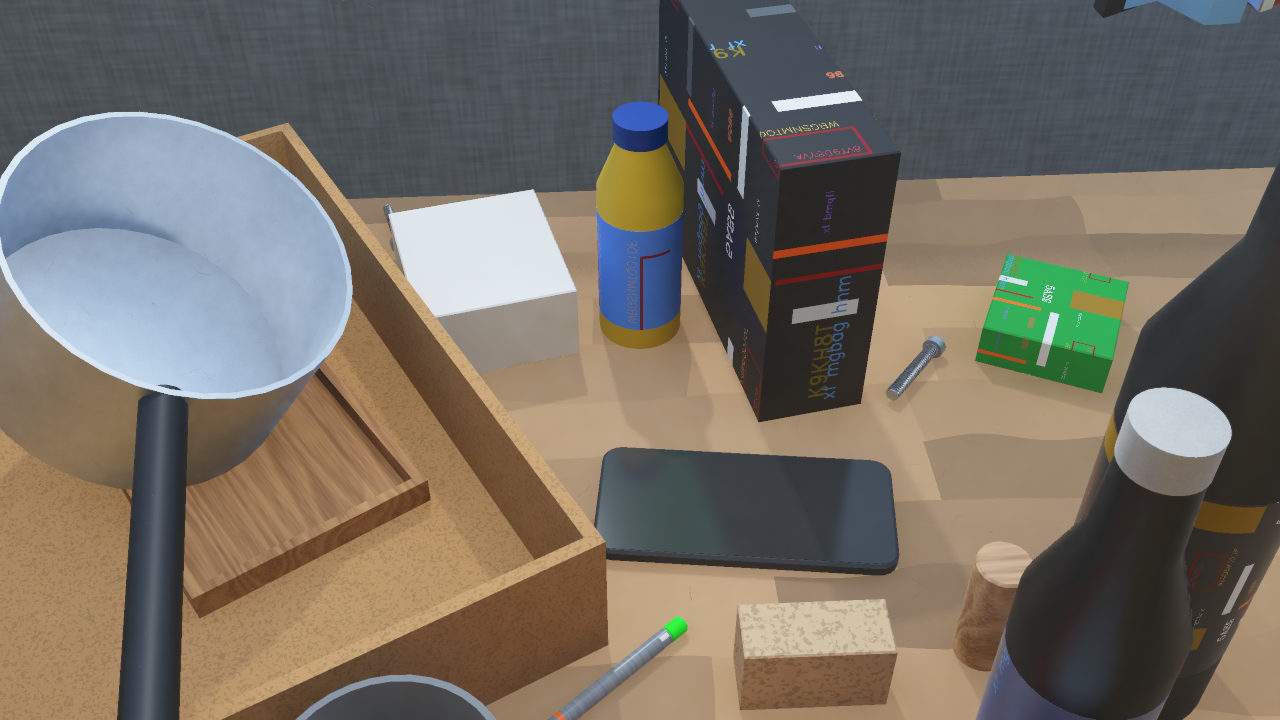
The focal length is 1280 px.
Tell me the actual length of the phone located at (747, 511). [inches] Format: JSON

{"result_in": 6.0}

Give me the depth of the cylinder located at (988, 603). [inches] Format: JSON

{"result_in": 22.1}

